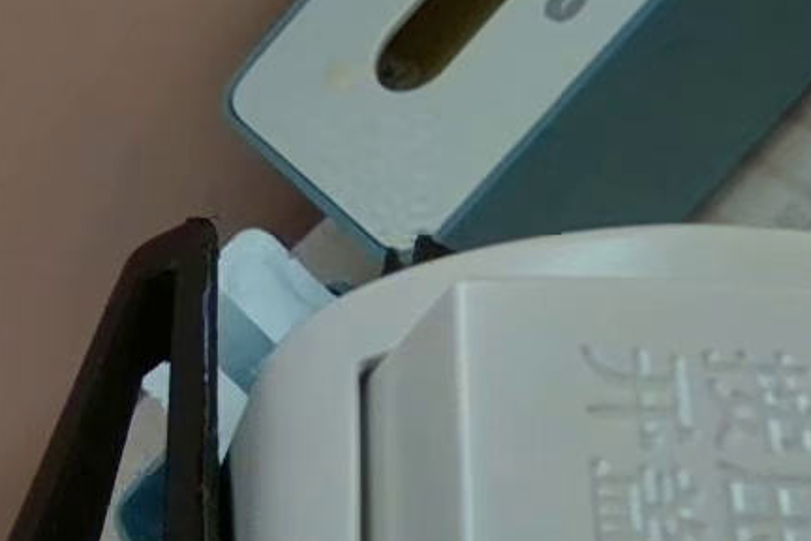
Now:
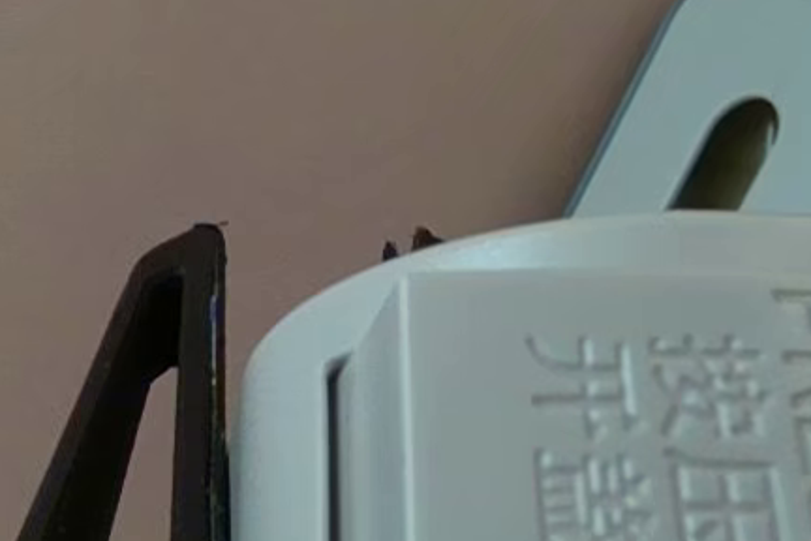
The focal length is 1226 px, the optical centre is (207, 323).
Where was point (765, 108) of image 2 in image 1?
out of view
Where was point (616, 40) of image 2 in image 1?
out of view
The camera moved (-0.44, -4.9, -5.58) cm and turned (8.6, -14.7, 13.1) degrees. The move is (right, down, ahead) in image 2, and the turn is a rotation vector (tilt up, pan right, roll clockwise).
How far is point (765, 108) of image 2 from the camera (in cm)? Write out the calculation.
In image 1: out of view, so can't triangulate
Estimated depth: about 39.7 cm
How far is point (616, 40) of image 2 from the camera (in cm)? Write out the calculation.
In image 1: out of view, so can't triangulate
Estimated depth: about 44.7 cm
